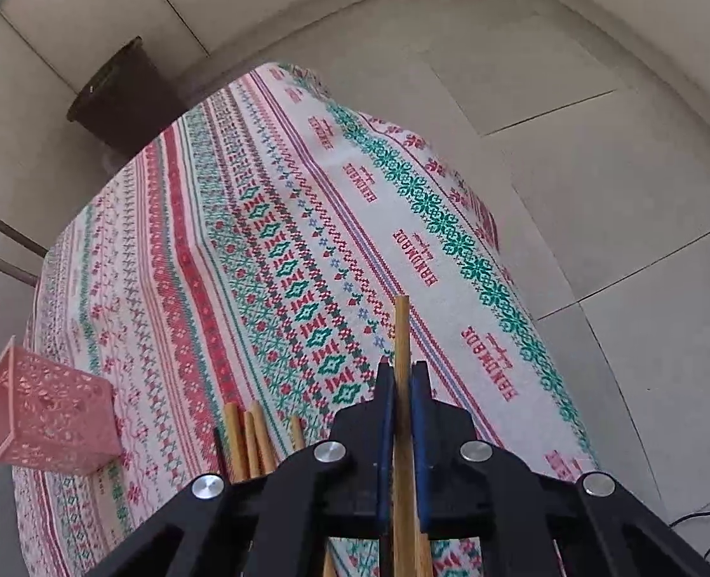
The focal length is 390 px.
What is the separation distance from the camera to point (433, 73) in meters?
0.638

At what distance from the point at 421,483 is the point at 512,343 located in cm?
11.5

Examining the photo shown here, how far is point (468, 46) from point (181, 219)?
2.129 ft

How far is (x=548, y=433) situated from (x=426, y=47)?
30.45 inches

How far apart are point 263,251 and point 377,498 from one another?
207mm

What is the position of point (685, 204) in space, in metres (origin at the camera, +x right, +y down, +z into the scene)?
(0.429, -0.111, 0.369)

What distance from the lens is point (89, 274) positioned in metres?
0.339

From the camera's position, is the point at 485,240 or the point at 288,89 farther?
the point at 288,89

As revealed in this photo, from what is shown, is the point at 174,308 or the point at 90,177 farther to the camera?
the point at 90,177

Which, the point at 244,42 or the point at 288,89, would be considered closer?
the point at 288,89

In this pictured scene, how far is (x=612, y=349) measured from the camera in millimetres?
357

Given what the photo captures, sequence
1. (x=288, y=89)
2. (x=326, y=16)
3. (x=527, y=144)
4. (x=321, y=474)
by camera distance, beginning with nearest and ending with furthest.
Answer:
(x=321, y=474) < (x=288, y=89) < (x=527, y=144) < (x=326, y=16)

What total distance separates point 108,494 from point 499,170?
22.95 inches

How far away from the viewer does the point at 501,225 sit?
1.542 feet

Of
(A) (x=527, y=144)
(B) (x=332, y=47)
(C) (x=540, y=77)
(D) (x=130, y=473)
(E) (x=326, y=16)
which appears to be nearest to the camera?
(D) (x=130, y=473)

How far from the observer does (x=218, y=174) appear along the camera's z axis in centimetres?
29.9

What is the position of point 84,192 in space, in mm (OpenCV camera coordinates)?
(-703, -236, 806)

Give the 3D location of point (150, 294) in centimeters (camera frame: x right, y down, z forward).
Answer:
(-16.2, 0.5, 27.9)

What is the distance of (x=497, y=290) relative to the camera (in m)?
0.186

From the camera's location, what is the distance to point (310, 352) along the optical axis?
210 millimetres

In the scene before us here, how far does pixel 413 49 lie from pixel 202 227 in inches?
25.69

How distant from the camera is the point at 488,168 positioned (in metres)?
0.511

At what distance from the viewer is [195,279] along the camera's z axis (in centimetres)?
26.4
